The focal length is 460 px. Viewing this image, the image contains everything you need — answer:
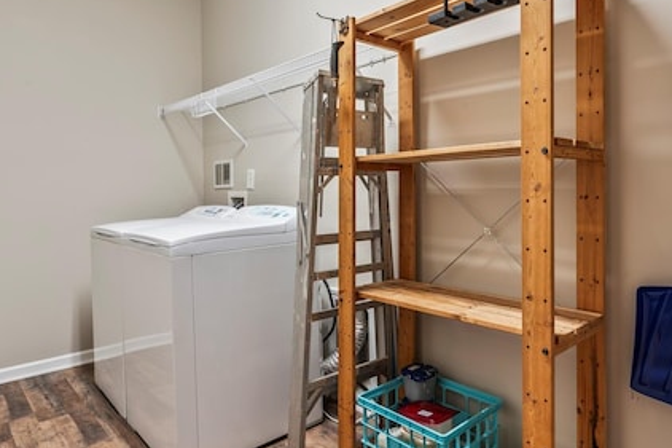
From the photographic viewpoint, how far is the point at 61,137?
3.14 metres

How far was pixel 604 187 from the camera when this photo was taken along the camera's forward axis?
1311 mm

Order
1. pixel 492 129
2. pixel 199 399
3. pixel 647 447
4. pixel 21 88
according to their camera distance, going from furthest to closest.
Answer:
pixel 21 88 > pixel 199 399 > pixel 492 129 > pixel 647 447

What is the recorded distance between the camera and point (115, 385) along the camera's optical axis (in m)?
2.52

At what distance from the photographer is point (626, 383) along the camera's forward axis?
1331mm

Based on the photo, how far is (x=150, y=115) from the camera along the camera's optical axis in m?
3.44

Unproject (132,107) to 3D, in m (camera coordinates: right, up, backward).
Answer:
(-1.38, 0.82, -3.37)

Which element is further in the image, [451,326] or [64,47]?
[64,47]

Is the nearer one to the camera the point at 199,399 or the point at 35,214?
the point at 199,399

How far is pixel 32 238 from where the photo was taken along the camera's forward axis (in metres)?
3.10

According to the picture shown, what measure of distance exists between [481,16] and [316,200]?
0.91 metres

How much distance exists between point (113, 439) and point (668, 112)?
254 centimetres

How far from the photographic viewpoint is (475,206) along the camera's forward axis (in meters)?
1.72

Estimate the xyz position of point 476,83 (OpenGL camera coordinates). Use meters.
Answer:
(0.54, 0.53, -1.67)

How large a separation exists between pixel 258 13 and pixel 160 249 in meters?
1.73

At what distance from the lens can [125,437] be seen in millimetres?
2298

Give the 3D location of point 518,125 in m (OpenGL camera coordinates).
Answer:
(0.64, 0.35, -1.54)

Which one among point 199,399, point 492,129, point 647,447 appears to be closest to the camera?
point 647,447

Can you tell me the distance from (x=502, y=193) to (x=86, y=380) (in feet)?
8.84

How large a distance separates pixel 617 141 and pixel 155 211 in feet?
10.0

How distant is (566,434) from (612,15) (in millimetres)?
1341

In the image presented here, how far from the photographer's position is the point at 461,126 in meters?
1.74
